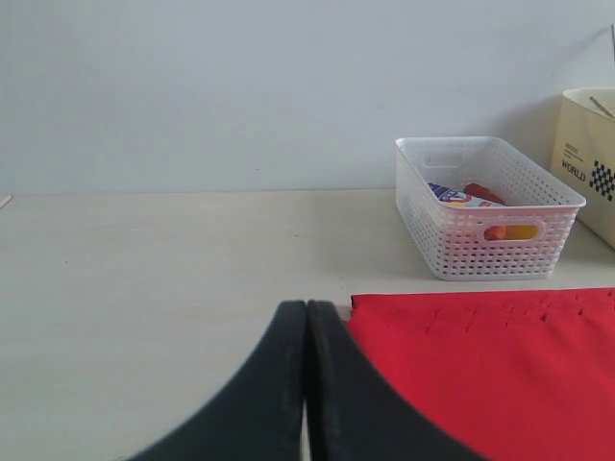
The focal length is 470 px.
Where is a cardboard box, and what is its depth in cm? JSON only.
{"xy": [583, 151], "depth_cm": 57.5}
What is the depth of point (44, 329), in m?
0.421
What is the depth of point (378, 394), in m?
0.076
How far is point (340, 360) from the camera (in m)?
0.087
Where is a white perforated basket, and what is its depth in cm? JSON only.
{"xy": [447, 232], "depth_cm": 45.3}
